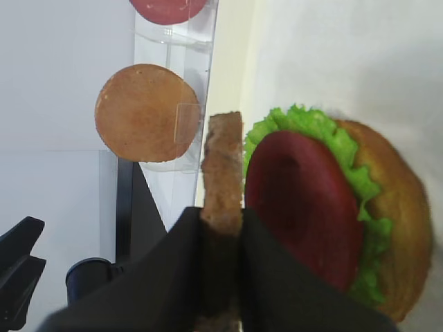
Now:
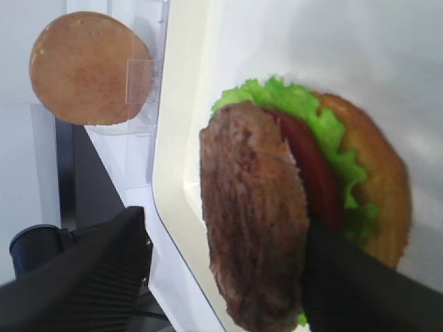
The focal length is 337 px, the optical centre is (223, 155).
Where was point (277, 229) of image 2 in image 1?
moved
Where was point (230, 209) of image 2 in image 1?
moved
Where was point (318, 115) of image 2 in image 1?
[333, 135]
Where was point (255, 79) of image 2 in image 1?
[278, 108]
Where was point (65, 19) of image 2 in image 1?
[127, 70]
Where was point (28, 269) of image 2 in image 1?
[79, 300]
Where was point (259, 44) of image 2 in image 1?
[289, 81]
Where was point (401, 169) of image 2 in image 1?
[419, 187]
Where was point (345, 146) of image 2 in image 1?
[359, 163]
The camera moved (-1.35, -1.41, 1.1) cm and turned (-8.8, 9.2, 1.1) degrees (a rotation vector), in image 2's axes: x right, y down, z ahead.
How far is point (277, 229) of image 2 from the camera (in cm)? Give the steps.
Same point in image 1: it moved, so can't triangulate
Estimated depth ≈ 10.6 cm
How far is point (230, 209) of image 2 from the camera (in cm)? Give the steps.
Same point in image 1: it moved, so can't triangulate
Estimated depth ≈ 12.1 cm
